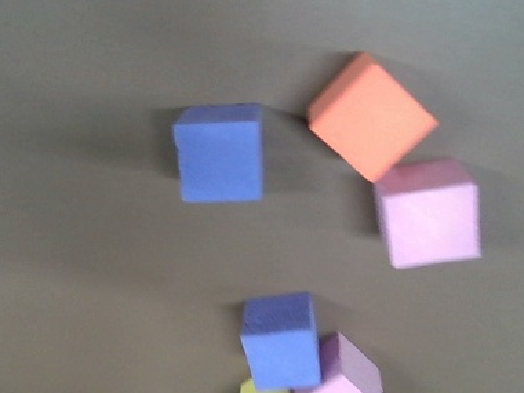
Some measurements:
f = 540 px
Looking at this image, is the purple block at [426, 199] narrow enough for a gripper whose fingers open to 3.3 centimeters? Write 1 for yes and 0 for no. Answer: 0
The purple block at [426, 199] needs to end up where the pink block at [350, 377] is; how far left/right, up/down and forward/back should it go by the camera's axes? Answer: 3.4 centimeters to the left, then 15.0 centimeters down, then 8.4 centimeters forward.
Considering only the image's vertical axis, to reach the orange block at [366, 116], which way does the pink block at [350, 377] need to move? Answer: Up.
